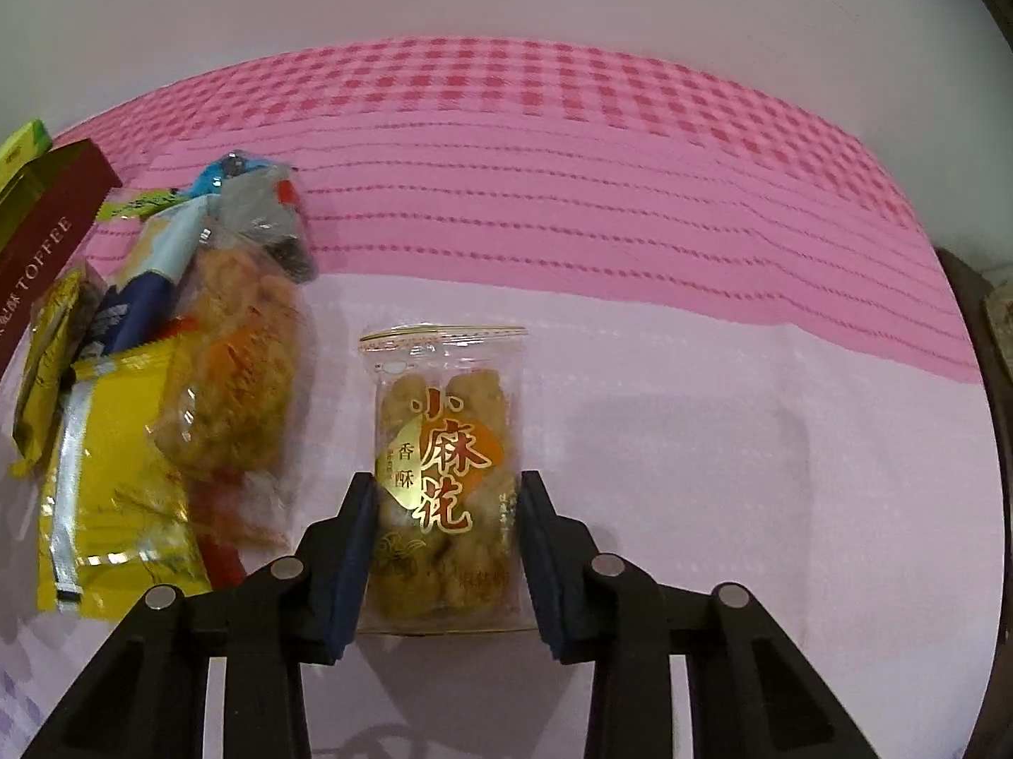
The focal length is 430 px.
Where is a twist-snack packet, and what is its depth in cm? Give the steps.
Location: (446, 552)
Opposite edges: (377, 479), (517, 479)
Size in pixels = 517 - 377 = 140 px
Actual size: about 3.5 cm
Depth = focal length * actual size / size in pixels = 430 * 3.5 / 140 = 10.8 cm
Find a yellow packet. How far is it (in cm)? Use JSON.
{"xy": [116, 536], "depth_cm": 9.1}
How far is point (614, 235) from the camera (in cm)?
17.0
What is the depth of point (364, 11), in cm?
27.7
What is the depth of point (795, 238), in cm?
16.6
